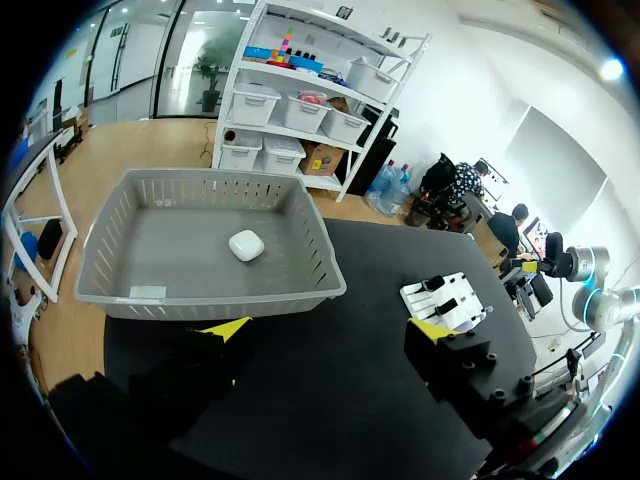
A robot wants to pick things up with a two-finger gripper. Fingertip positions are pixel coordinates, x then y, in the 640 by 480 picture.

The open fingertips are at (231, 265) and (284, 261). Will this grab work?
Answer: No

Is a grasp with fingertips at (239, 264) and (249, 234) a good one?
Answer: Yes

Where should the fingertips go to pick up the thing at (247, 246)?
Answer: [[218, 244], [268, 242]]

